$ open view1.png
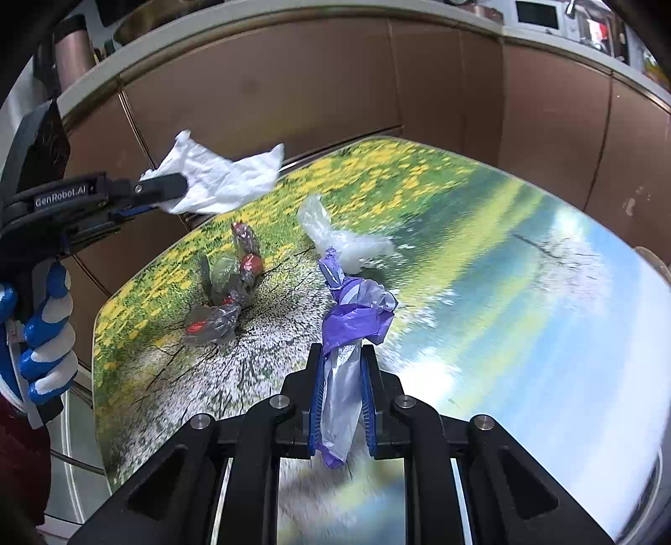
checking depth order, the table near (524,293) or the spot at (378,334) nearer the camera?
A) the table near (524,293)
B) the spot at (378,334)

B)

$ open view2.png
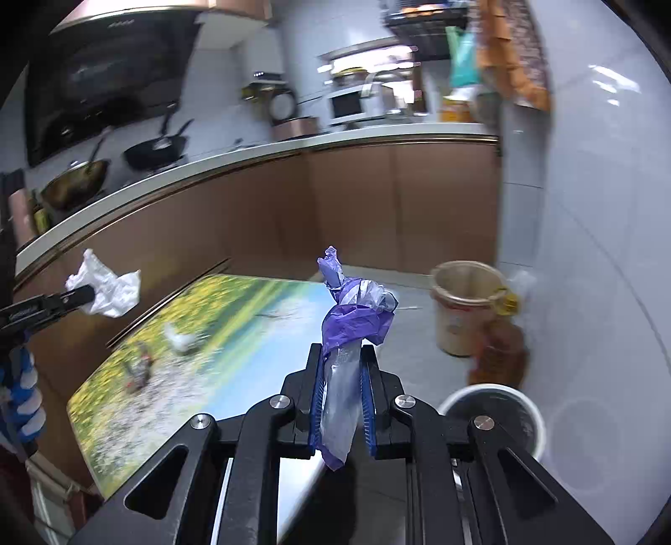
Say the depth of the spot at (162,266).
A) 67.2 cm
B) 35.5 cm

A)

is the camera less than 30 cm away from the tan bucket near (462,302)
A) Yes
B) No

B)

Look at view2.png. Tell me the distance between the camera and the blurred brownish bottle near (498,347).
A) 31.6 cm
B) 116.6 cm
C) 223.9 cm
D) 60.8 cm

D)

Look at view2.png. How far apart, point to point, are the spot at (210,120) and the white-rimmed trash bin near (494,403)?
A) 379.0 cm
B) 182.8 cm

B)

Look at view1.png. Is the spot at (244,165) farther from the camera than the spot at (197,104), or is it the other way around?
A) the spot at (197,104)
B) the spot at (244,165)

A)

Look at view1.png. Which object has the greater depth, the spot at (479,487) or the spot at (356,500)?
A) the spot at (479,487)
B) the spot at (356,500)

B)

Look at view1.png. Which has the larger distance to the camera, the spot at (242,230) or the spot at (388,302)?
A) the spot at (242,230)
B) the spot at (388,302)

A)

